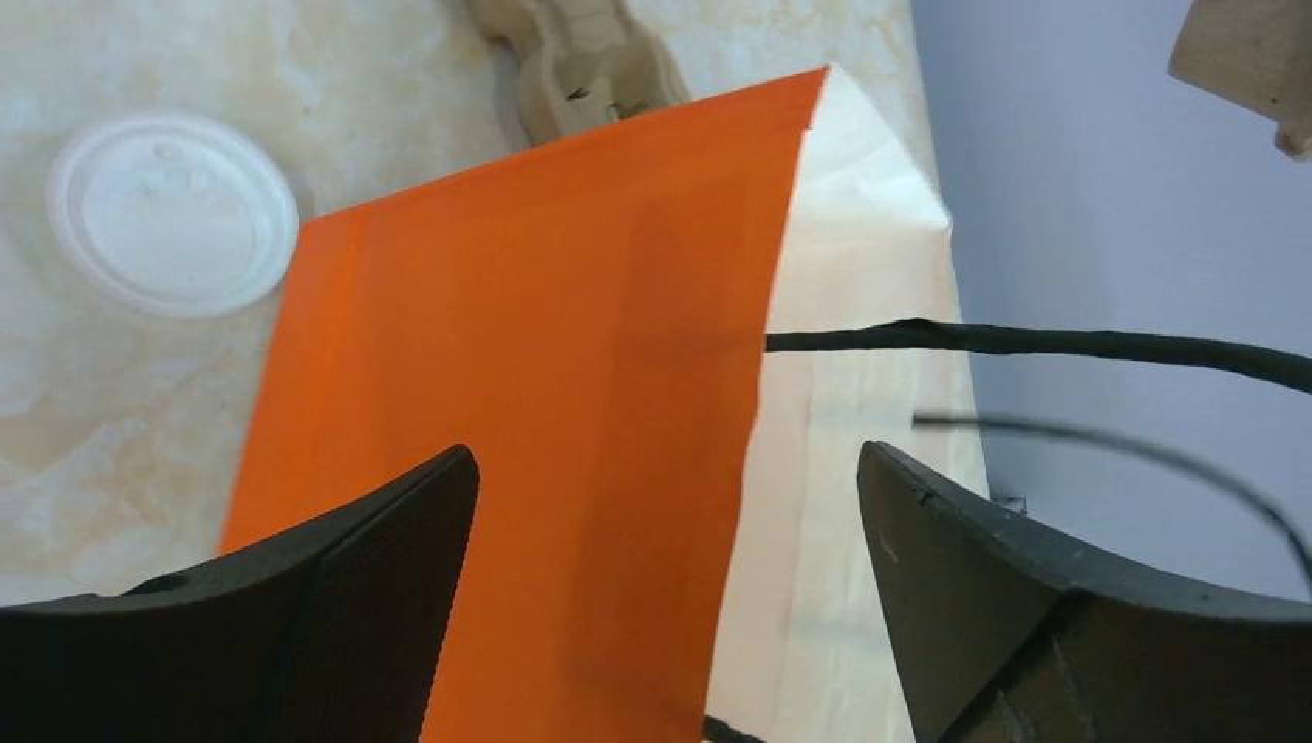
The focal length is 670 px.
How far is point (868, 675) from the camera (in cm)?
57.3
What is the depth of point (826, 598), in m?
0.556
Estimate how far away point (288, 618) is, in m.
0.076
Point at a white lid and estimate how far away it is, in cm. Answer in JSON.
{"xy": [170, 205], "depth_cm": 30.8}
